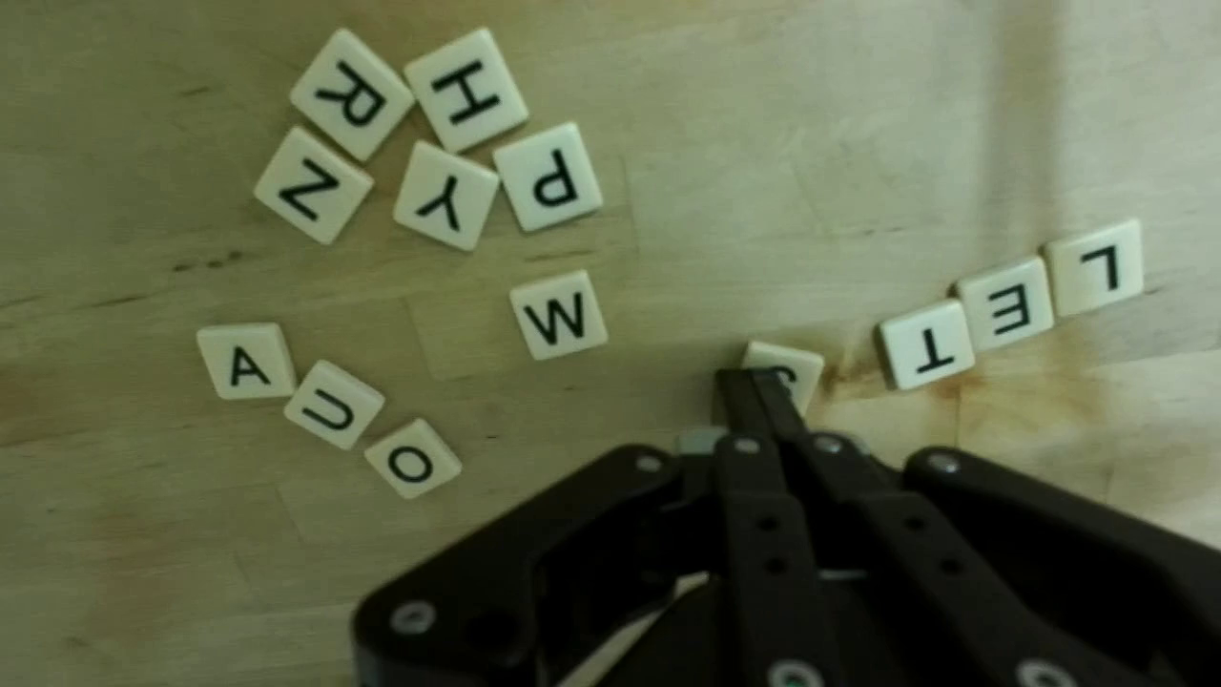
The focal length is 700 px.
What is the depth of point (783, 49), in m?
0.140
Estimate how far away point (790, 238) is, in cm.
15.8
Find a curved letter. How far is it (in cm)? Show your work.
Location: (806, 367)
Opposite edges: (743, 355), (817, 387)
Size in the image = √((817 − 743)² + (387 − 355)²) = 81 px
Real size ≈ 2.1 cm
Depth = focal length × real size / size in the image = 700 × 2.1 / 81 = 18.1 cm
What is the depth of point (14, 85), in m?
0.142
